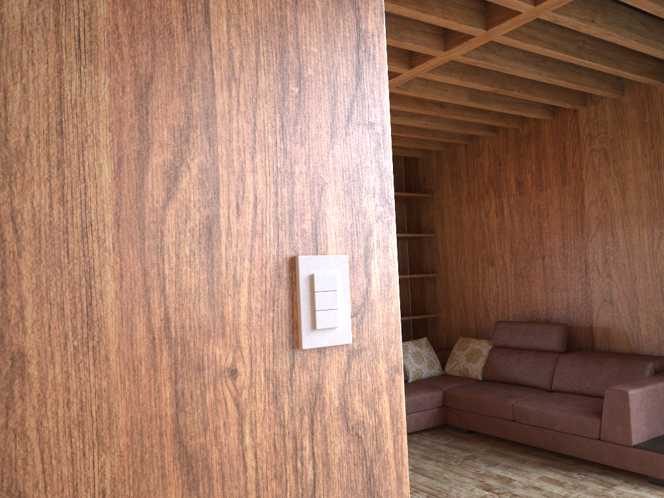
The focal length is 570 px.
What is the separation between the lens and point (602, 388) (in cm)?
366

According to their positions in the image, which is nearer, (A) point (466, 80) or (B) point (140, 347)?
(B) point (140, 347)

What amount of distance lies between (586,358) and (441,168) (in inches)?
89.1

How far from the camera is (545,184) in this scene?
14.5ft

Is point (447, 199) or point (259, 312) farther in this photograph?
point (447, 199)

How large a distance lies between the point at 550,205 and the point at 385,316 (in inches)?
153

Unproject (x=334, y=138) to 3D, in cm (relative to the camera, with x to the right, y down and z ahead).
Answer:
(-1, -16, 82)

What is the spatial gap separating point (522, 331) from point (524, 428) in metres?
0.89

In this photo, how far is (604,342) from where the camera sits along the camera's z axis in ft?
13.3

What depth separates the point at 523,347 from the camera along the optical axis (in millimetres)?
4325

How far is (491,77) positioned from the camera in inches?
141

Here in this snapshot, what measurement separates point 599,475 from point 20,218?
3.35 meters

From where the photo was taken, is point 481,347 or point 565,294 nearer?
point 565,294

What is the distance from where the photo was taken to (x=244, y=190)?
0.74 metres

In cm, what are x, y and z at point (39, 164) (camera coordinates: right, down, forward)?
(-32, -9, 61)

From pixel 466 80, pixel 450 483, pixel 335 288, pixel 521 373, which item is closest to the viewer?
pixel 335 288

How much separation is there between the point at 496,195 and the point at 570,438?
2.15 meters

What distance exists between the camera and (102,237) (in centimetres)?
64

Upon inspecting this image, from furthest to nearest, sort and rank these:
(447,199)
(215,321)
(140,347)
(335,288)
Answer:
1. (447,199)
2. (335,288)
3. (215,321)
4. (140,347)

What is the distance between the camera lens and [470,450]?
3728 mm

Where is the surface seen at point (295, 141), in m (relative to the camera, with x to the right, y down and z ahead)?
(-0.06, -0.15, 0.79)

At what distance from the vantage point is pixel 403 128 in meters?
4.64

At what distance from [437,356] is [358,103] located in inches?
167
